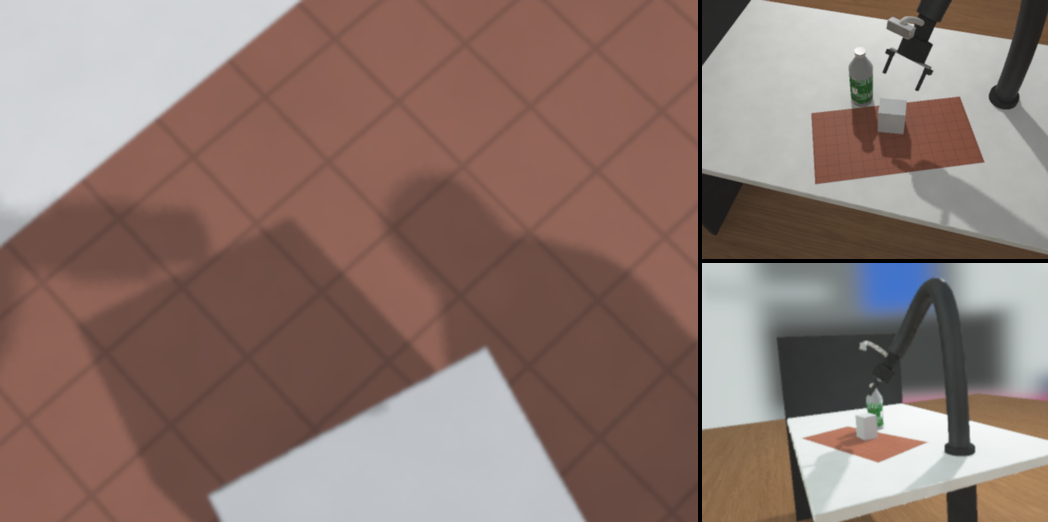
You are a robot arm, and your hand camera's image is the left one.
- Can you tell how far the point at <455, 305> is from the camera? [mm] A rough figure will do. Reply in plain English.
- In this image, the depth of the point at <455, 305> is roughly 341 millimetres.
- How far does the point at <627, 390> lie from the point of view of this shot? [mm] A rough figure will do. Reply in plain English.
- In this image, the depth of the point at <627, 390> is roughly 330 millimetres.
- Depth of the point at <487, 81> from the viewer? [mm] A rough figure will do. Reply in plain English.
- The camera sees the point at <487, 81> at a depth of 363 millimetres.
- How far into the scene is the point at <428, 414>, counting from the camera? [mm] A rough figure will do. Reply in plain English.
- The point at <428, 414> is at a depth of 243 millimetres.
- Is the point at <129, 110> at less than 190 millimetres from the camera?
- No.
- What distance separates the point at <627, 390> from the point at <428, 414>? [mm] A rough figure will do. Reply in plain English.
- The distance from the point at <627, 390> to the point at <428, 414> is 112 millimetres.
- Quick sanity check: the point at <594, 122> more than 500 millimetres out from the camera?
- No.
- How far does the point at <8, 339> lie from the point of view of this shot? [mm] A rough figure will do. Reply in plain English.
- Measured from the camera, the point at <8, 339> is 345 millimetres away.
